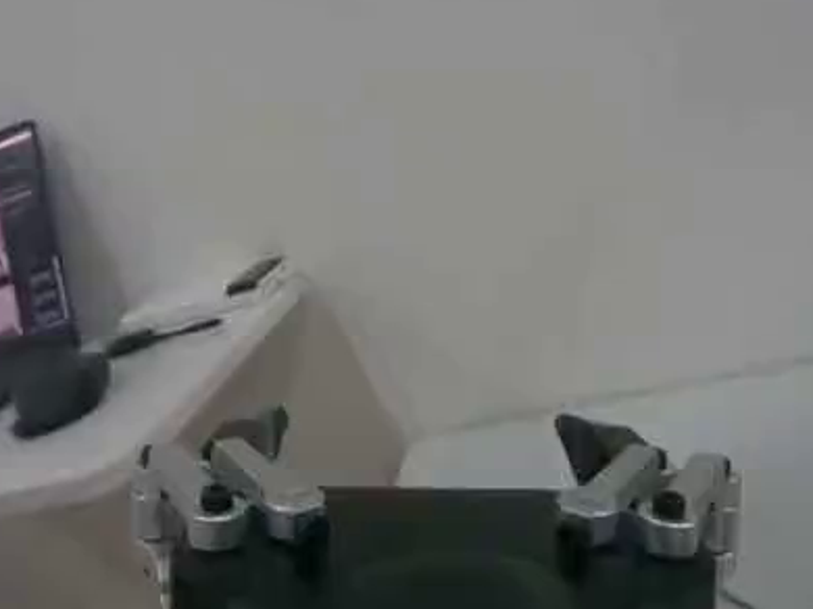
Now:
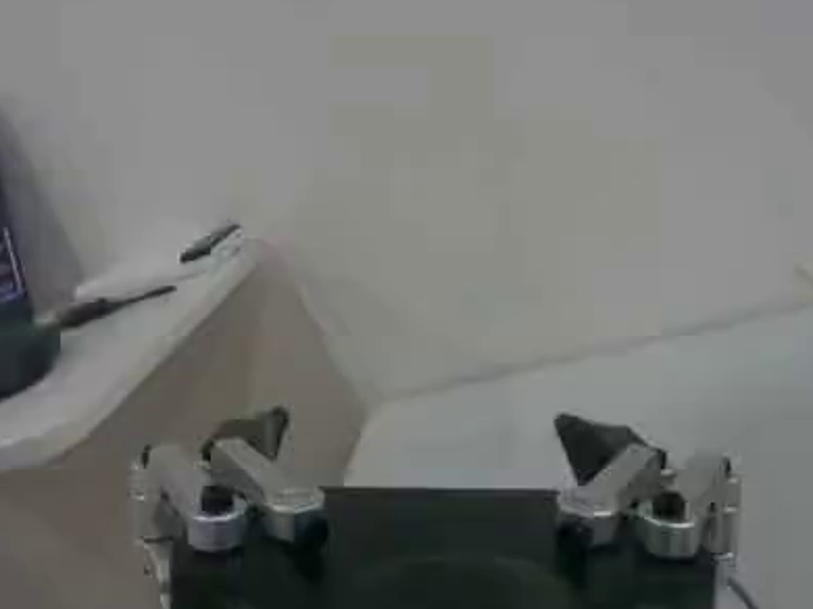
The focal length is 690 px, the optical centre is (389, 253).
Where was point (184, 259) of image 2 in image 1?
[230, 292]
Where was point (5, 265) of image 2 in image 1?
[52, 292]
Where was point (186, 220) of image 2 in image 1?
[229, 248]
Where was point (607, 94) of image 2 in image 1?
[655, 137]
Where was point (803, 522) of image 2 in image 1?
out of view
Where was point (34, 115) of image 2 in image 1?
[85, 146]
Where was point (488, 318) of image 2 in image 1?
[529, 356]
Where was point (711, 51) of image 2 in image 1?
[762, 95]
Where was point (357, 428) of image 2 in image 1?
[394, 463]
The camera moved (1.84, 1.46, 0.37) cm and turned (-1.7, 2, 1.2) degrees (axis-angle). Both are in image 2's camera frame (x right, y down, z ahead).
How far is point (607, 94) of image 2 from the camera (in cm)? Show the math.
Same point in image 1: (655, 137)
Lens distortion: small
Corrected for the turn = (655, 137) rotated by (1.7, -2, -1.2) degrees = (626, 112)
Parallax in x = 626 - 607 = 19 px
Pixels from centre = 626 - 389 = 237 px
Depth = (focal length × move right - pixels from centre × move ahead) / parallax = (690 × 1.84 - 237 × 0.37) / 19 = (1269.6 - 87.69) / 19 = 1181.91 / 19 = 62.2 cm
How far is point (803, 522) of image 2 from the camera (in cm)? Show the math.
Same point in image 1: out of view, so can't triangulate
Estimated depth ≈ 41.3 cm
